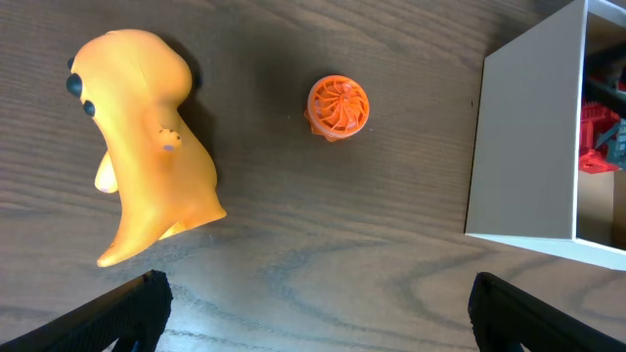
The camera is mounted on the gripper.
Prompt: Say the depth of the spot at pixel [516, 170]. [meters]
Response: approx. 0.248 m

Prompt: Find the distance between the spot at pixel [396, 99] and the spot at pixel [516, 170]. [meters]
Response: approx. 0.118 m

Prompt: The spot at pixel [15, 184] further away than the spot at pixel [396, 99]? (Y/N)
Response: N

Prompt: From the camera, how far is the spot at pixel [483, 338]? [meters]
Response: approx. 0.087 m

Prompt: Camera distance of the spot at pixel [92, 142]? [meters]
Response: approx. 0.231 m

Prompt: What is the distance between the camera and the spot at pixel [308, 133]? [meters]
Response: approx. 0.274 m

